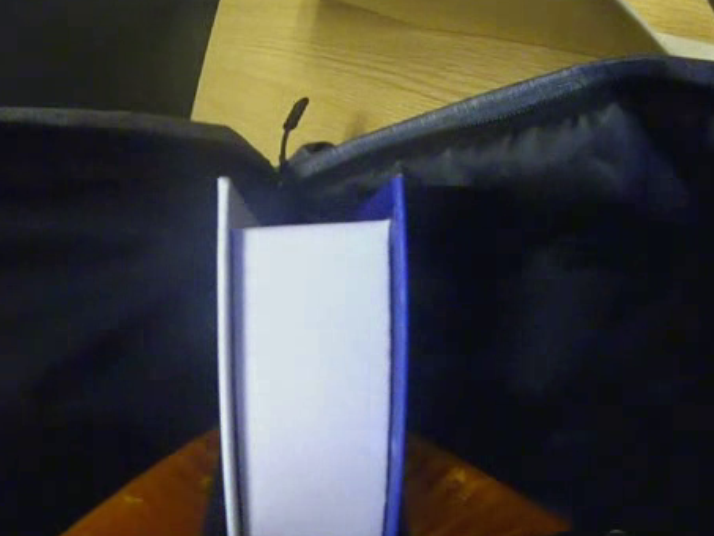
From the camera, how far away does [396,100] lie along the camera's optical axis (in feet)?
0.96

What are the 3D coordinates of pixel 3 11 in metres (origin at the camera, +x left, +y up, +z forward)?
(0.284, 0.239, 0.291)

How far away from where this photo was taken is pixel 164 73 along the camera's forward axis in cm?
43.8

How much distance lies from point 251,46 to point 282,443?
416 millimetres

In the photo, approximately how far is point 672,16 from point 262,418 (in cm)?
22.6

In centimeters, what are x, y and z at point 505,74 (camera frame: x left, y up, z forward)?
(-8.0, 11.0, 23.7)

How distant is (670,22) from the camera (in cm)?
16.1

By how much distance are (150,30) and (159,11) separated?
0.076ft

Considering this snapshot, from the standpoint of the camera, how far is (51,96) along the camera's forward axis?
0.36 metres

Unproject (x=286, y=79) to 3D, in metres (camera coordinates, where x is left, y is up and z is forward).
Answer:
(0.052, 0.168, 0.371)

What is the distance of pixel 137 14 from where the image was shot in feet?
1.24

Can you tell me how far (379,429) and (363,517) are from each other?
2.1cm

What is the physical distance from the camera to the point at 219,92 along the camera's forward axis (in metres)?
0.45

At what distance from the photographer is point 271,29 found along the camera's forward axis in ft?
1.25

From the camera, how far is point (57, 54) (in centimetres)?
34.5

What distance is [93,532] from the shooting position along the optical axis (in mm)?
76
